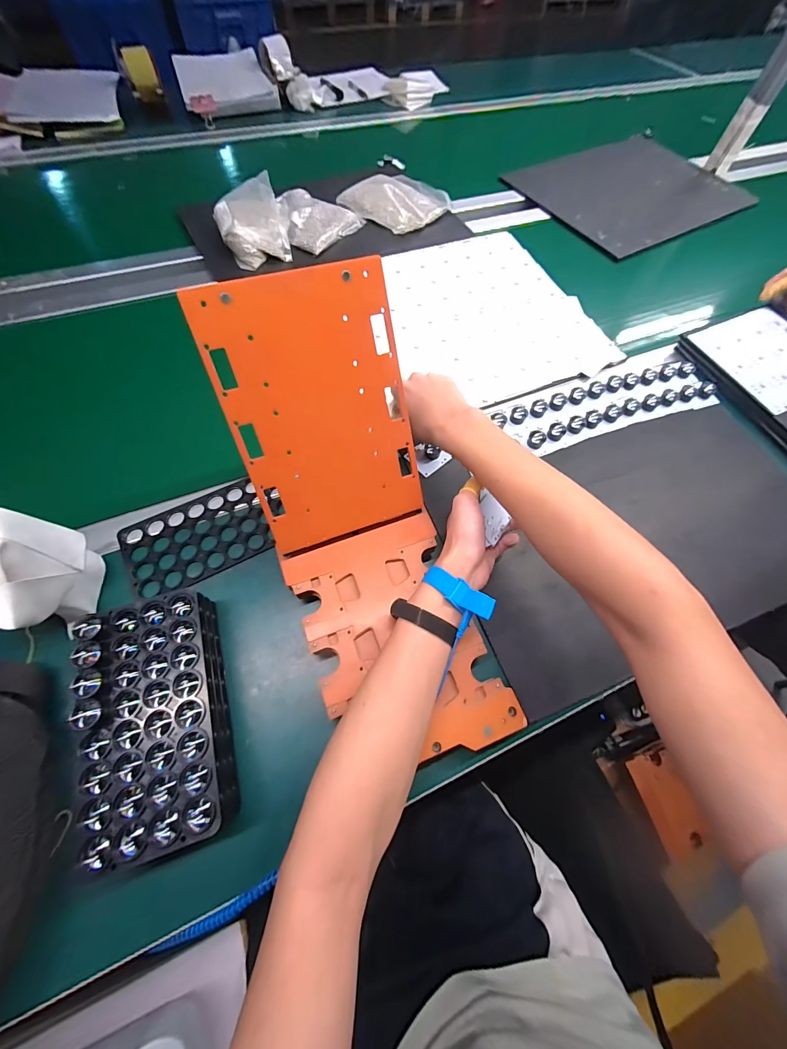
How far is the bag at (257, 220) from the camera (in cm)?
64.9
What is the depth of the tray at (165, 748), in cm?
32.4
